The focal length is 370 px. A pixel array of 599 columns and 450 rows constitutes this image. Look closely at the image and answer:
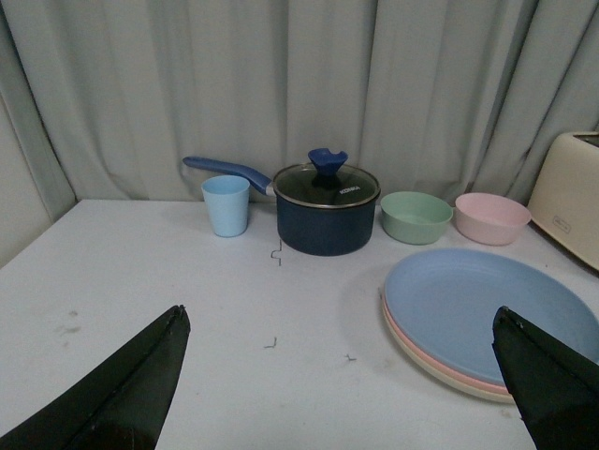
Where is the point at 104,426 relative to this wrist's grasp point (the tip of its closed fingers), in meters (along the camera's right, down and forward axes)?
(-0.043, 0.013, -0.037)

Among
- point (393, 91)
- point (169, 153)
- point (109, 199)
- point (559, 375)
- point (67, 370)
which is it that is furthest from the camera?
point (109, 199)

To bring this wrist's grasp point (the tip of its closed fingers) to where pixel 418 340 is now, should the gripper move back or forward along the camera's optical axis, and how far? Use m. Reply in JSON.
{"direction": "forward", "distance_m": 0.276}

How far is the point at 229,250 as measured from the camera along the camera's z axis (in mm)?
584

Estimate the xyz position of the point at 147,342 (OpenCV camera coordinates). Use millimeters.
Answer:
(-33, 25, 82)

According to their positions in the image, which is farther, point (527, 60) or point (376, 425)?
point (527, 60)

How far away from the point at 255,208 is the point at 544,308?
477 millimetres

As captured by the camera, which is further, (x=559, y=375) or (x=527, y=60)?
(x=527, y=60)

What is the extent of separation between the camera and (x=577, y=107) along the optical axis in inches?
23.36

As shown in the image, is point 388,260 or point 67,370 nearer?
point 67,370

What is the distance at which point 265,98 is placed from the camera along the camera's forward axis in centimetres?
59.7

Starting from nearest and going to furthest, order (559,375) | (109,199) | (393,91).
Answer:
(559,375) < (393,91) < (109,199)

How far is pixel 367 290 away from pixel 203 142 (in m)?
0.366

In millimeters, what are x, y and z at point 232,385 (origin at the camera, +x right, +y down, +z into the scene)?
(-67, 156, 375)

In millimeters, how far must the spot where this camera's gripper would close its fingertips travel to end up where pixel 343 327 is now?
361

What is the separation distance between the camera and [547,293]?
1.511 ft

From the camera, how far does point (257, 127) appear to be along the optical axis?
62.2 cm

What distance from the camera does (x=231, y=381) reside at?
38.1cm

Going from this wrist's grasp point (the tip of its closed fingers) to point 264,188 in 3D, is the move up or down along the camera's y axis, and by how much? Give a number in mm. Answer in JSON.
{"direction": "up", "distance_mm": 90}

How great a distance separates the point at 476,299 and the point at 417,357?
154 mm

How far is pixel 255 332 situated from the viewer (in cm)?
43.7

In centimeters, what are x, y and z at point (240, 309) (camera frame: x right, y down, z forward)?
(-7.5, 10.0, 47.0)

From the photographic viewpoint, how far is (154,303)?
1.576 ft

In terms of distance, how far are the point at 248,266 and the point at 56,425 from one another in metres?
0.490

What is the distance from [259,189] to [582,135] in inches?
21.18

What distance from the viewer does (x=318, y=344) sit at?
0.423 meters

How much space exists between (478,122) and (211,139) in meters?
0.443
